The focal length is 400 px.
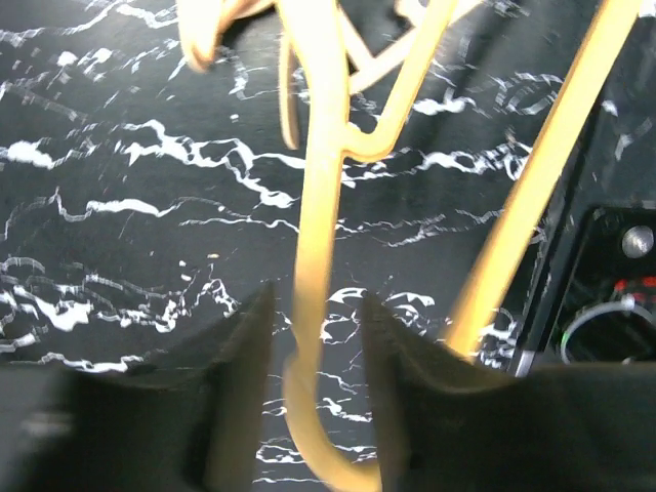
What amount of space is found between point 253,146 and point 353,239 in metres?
0.091

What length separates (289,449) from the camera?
37.4cm

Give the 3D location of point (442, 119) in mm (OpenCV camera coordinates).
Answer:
(74, -79, 245)

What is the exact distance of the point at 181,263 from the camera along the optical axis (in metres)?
0.291

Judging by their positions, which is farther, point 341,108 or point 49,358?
point 49,358

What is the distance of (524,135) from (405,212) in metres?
0.087

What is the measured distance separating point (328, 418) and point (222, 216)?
8.05 inches

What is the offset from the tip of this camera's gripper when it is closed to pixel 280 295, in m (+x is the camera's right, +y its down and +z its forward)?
(-0.028, 0.016, 0.152)

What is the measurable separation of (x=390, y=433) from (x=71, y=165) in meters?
0.268

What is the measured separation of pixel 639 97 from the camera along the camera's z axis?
0.241 m

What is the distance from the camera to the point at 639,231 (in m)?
0.274

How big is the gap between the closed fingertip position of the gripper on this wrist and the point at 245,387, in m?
0.058

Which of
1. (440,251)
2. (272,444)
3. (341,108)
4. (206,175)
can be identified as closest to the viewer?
(341,108)

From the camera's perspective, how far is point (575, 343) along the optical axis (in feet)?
0.925

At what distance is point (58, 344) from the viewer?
32.5 cm

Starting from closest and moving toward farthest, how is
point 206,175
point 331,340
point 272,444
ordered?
point 206,175, point 331,340, point 272,444

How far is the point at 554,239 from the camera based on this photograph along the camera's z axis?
0.280m

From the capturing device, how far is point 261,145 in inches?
9.98

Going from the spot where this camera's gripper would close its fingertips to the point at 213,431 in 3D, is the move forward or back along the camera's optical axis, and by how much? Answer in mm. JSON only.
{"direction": "back", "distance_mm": 81}

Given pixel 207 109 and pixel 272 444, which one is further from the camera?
pixel 272 444

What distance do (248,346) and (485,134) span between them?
0.215m

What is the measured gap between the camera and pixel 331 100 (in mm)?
131

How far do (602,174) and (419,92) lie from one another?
0.136m

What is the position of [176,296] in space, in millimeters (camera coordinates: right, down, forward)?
(-108, 36, 303)

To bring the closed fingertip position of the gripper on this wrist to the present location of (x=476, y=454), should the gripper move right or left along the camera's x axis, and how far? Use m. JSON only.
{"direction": "right", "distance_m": 0.020}

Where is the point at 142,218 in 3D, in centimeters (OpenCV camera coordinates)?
(-12.2, -2.1, 27.6)

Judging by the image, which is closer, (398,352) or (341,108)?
(398,352)
